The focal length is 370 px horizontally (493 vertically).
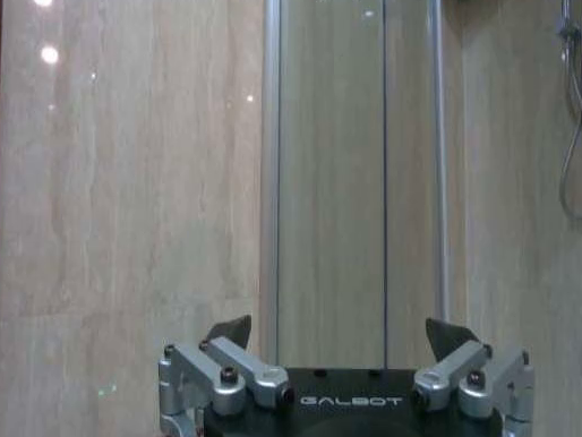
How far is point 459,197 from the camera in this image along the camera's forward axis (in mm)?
1336

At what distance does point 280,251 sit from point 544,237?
862 millimetres

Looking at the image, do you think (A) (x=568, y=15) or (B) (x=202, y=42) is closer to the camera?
(B) (x=202, y=42)

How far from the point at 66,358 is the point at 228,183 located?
39.9 centimetres

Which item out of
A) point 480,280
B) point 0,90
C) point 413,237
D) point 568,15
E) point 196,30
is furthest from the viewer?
point 480,280

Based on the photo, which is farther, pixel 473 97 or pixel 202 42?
pixel 473 97

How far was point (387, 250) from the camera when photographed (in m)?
0.60

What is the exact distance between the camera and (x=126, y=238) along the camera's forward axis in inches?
30.23

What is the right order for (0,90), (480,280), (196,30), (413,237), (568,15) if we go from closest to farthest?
(413,237)
(0,90)
(196,30)
(568,15)
(480,280)

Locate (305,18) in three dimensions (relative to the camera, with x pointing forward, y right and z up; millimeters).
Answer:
(849, 33, 348)

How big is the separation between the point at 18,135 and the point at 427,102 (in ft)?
2.31

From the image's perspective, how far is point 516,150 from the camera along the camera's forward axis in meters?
1.20

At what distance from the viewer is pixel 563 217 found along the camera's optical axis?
1074 millimetres

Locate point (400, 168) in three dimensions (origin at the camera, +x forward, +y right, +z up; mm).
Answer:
(592, 178, 62)

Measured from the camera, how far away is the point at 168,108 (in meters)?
0.81

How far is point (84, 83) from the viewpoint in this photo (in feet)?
2.41

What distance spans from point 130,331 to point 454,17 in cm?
134.3

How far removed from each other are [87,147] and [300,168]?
424 millimetres

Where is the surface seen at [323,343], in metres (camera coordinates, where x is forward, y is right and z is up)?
(0.742, 0.065, -0.187)

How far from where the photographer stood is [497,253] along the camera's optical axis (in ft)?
4.09

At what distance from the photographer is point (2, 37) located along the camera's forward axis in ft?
2.23

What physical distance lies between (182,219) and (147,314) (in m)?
0.16

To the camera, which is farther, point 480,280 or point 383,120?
point 480,280
